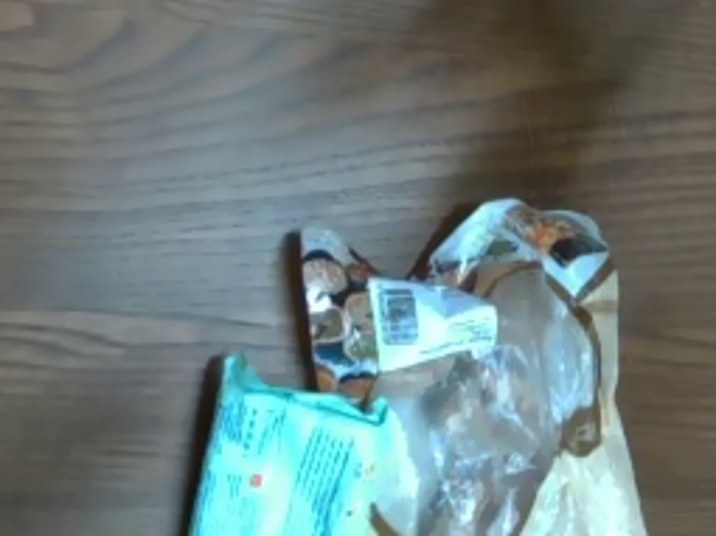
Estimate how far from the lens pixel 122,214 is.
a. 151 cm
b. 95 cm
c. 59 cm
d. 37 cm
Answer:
d
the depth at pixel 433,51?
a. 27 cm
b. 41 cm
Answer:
b
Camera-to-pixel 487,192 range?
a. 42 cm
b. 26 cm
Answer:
a
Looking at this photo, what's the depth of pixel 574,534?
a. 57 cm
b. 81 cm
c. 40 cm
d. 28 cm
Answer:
c
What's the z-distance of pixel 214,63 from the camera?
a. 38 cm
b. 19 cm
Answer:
a
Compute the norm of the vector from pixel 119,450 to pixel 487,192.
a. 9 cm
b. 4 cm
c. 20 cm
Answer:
c
